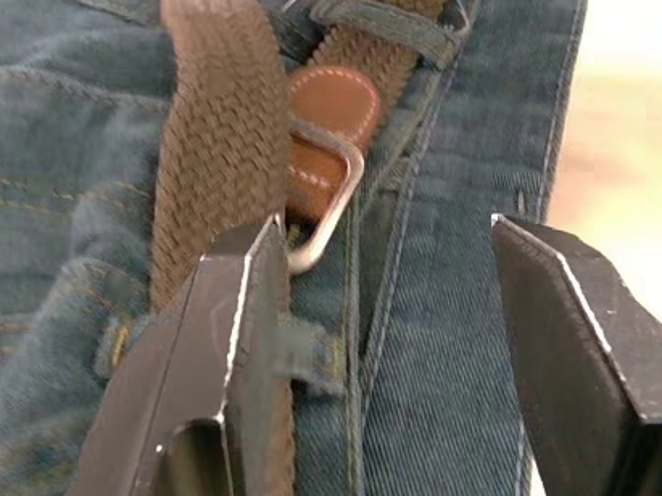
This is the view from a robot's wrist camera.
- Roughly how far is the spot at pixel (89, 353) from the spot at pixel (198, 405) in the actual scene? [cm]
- 8.2 cm
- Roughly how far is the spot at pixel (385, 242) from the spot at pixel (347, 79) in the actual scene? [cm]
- 5.6 cm
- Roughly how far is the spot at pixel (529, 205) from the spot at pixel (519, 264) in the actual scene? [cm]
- 9.3 cm
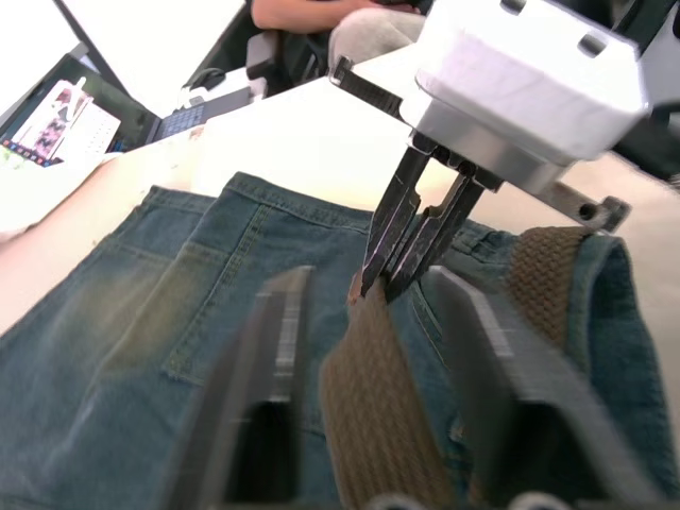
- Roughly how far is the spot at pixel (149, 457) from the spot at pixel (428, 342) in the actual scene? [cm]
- 16.7 cm
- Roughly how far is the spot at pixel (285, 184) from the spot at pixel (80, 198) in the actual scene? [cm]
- 28.7 cm
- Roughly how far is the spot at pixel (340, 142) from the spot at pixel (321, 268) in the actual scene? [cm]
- 16.5 cm
